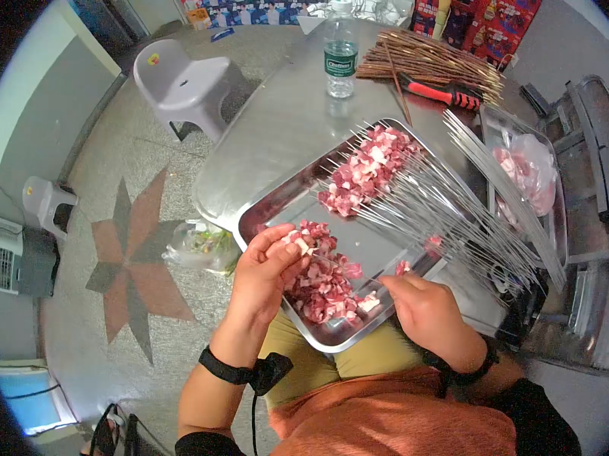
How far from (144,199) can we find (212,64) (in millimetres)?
822

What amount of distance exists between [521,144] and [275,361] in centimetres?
57.4

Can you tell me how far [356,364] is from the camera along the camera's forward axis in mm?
392

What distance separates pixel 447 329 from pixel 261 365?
0.756ft

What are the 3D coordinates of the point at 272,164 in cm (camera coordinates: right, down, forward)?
(-6.0, -11.8, 42.4)

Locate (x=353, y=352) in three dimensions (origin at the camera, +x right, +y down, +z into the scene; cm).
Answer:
(8.9, 23.5, 38.8)

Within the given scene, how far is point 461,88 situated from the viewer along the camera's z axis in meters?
0.38

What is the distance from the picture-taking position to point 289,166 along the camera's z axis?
420 mm

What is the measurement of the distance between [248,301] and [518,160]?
1.667 feet

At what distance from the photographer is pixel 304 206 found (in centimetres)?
39.6

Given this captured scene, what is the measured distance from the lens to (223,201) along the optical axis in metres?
0.42

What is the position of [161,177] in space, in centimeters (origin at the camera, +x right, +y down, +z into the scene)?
(-79.3, -27.7, 109.3)

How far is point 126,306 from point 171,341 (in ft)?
1.28

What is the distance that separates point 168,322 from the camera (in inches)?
35.92

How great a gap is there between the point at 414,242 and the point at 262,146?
338 millimetres

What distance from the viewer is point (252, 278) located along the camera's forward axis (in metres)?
0.25

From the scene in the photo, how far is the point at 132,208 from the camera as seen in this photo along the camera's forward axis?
3.650 feet

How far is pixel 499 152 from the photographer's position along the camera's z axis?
0.31 meters
